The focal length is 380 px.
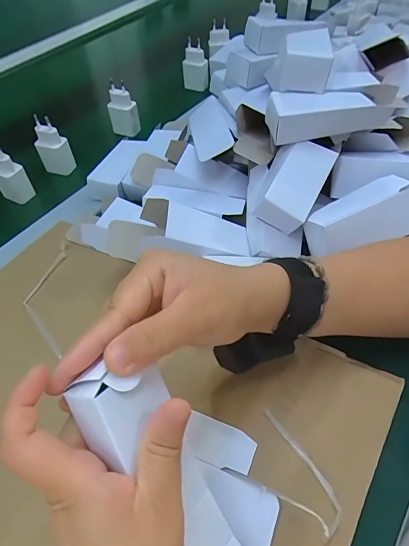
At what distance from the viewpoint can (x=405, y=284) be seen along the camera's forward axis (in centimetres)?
29.3

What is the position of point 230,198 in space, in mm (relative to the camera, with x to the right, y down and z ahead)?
(29, -82, 415)

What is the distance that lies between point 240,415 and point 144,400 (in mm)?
134

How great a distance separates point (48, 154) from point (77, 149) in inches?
91.53

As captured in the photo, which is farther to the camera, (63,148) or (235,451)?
(63,148)

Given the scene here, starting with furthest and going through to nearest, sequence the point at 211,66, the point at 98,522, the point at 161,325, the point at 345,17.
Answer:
the point at 345,17 → the point at 211,66 → the point at 161,325 → the point at 98,522

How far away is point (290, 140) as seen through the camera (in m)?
0.371

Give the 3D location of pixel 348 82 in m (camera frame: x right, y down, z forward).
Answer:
(0.146, -0.192, 0.380)

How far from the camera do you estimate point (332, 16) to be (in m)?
0.768

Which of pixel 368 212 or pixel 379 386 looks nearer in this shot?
pixel 379 386

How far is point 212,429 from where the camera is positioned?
0.960 ft

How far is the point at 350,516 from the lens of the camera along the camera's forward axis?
25.1 centimetres

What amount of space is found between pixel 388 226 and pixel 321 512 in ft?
0.816

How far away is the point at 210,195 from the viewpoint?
0.417 meters

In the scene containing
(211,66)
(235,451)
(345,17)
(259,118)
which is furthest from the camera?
(345,17)

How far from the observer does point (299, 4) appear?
2.770ft

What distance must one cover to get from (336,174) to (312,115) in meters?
0.085

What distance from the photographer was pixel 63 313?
0.357 metres

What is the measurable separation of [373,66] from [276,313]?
14.60 inches

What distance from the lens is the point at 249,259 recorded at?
363mm

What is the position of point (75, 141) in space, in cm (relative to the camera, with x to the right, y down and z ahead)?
(-89.6, -90.6, 260.8)

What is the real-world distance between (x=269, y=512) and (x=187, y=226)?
23.7 centimetres
